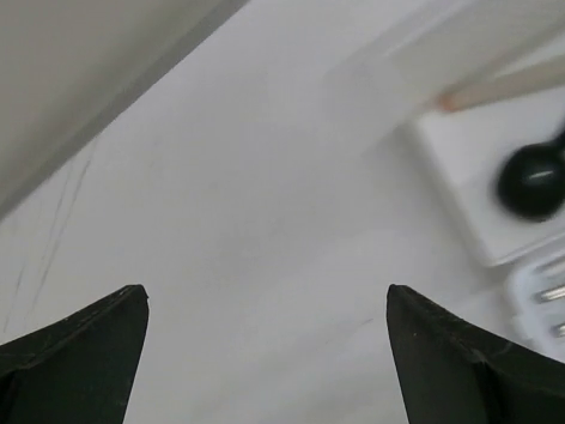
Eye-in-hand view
Does the photo show a dark spoon? True or false?
True.
